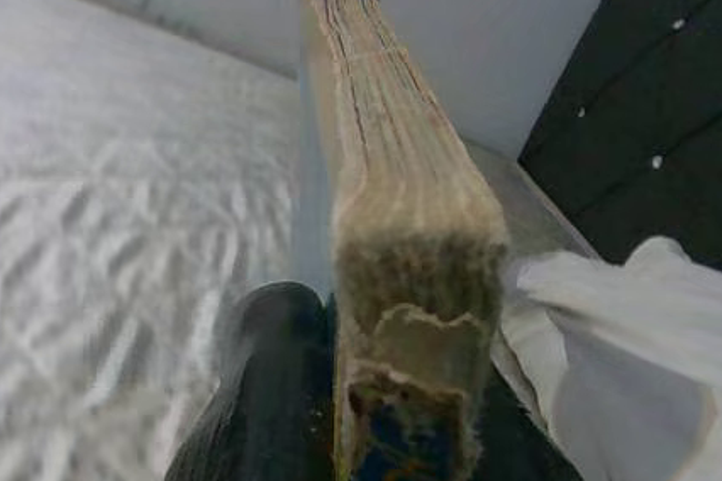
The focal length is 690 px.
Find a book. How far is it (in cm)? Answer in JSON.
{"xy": [392, 176], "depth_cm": 6.9}
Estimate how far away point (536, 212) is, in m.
1.14
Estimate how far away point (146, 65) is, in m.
1.06
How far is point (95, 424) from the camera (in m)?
0.40
